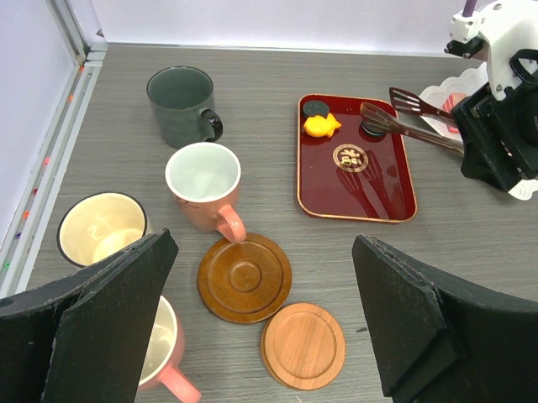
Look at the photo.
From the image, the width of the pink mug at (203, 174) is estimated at 66 millimeters.
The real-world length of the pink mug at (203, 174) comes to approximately 109 millimeters.
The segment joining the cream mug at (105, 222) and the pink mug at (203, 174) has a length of 124 millimeters.
